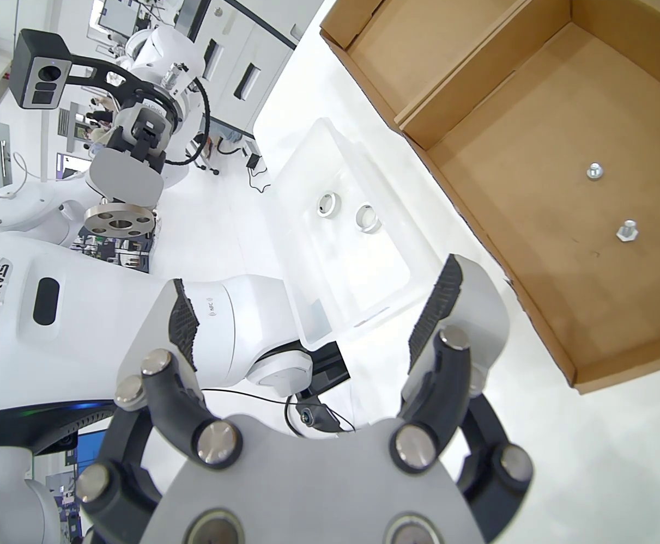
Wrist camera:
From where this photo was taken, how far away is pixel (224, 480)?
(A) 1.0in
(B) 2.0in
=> (B) 2.0in
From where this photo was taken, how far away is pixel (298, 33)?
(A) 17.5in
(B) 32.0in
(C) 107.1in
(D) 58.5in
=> (B) 32.0in
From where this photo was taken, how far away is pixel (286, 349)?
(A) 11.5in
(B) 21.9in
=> (B) 21.9in
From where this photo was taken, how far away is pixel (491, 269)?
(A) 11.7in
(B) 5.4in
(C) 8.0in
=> (A) 11.7in
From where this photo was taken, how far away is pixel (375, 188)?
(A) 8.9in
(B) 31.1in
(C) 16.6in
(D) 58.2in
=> (C) 16.6in
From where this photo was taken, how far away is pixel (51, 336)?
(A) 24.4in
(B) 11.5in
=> (B) 11.5in
